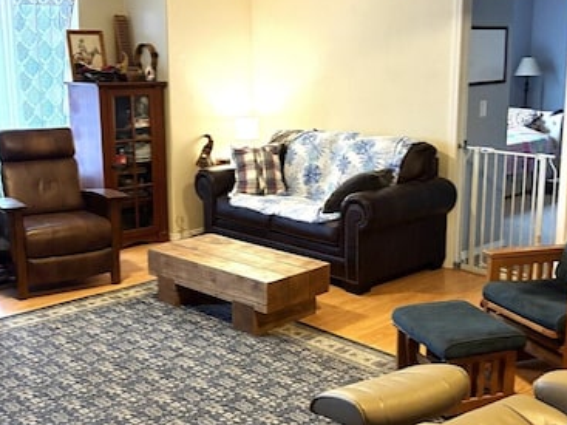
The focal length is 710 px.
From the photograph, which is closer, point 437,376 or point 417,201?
point 437,376

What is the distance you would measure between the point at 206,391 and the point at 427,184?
2330 mm

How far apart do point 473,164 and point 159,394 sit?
9.56 ft

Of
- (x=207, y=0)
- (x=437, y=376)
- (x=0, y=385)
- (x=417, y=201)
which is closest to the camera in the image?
(x=437, y=376)

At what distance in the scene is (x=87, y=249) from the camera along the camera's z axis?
464 cm

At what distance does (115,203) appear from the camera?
4760 mm

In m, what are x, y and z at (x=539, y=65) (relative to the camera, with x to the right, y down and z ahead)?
(3.03, -1.74, 8.50)

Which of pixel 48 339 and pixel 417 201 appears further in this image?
pixel 417 201

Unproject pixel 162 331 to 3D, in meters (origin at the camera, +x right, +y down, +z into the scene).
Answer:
(-0.67, 0.66, 3.96)

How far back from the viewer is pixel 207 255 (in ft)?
13.9

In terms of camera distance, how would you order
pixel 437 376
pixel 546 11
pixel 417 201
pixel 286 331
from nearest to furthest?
pixel 437 376
pixel 286 331
pixel 417 201
pixel 546 11

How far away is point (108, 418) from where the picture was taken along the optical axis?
3.00 meters

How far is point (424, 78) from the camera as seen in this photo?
5086 mm

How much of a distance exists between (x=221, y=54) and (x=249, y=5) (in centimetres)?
53

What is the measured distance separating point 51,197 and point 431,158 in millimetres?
2676

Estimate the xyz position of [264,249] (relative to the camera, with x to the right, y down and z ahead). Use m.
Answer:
(-0.12, 0.23, 4.40)

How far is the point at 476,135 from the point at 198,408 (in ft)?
14.8

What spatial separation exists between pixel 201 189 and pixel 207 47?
1.26m

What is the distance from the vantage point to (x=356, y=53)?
215 inches

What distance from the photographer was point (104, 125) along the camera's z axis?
17.8 ft

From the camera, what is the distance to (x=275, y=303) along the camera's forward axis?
380 cm

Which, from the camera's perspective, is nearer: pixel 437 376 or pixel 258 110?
pixel 437 376

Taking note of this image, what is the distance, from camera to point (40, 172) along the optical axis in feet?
16.3
